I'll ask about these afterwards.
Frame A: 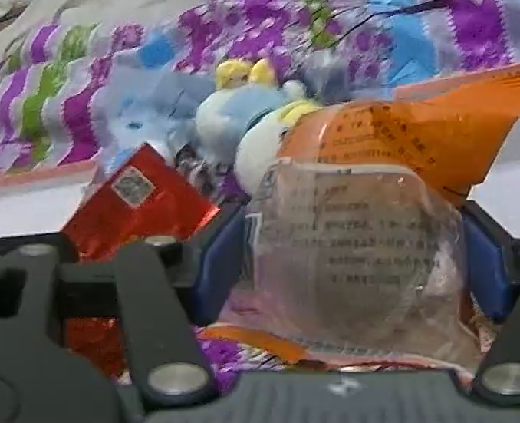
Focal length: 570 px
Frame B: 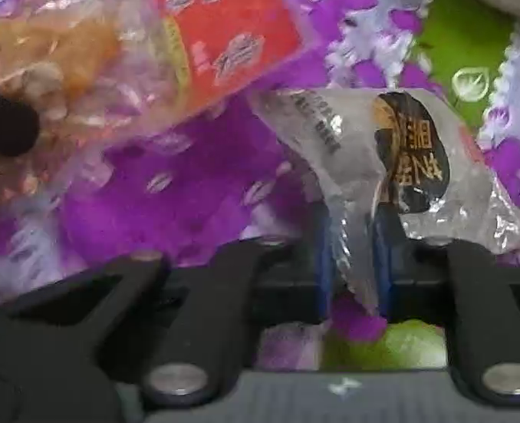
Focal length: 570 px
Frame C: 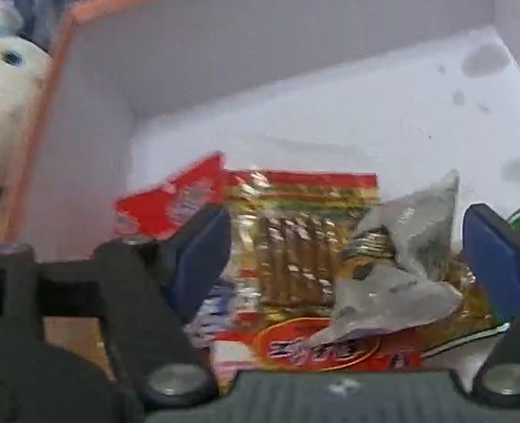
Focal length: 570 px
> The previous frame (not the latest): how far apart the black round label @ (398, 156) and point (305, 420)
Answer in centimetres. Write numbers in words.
Ten centimetres
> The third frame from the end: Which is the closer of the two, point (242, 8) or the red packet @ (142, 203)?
The red packet @ (142, 203)
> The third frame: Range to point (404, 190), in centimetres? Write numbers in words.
Thirty-five centimetres
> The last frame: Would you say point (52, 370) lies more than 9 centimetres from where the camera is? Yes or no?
No
